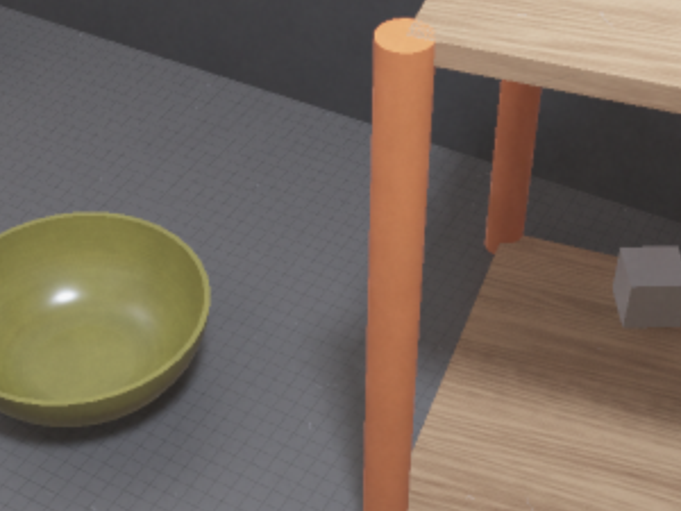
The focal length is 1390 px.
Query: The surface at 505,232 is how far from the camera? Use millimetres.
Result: 804 mm
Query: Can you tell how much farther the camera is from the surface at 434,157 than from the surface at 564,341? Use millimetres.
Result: 133 mm
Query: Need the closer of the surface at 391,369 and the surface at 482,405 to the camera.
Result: The surface at 391,369
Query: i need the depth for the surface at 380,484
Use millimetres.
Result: 632 mm
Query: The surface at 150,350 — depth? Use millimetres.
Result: 751 mm
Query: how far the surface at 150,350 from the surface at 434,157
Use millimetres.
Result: 238 mm
